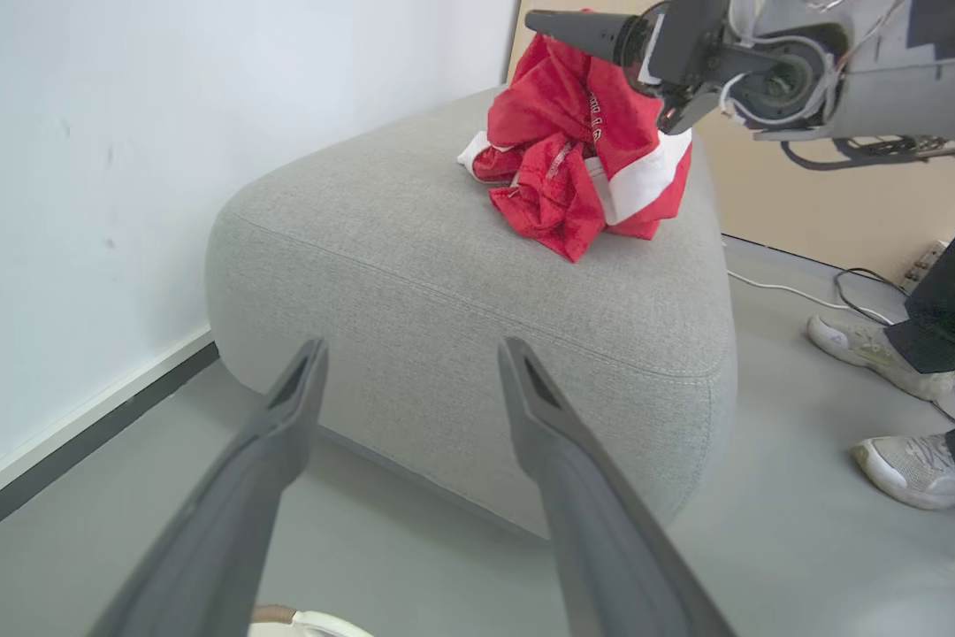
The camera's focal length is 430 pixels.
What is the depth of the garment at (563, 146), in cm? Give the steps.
Actual size ~ 20.1 cm
Endpoints: (494, 103), (674, 216)
Size in pixels = sqrt((674 - 494)**2 + (216 - 103)**2) = 213 px
Depth = focal length * actual size / size in pixels = 430 * 20.1 / 213 = 40.6 cm
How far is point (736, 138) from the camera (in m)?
1.125
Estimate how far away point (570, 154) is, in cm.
37.4
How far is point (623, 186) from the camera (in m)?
0.368
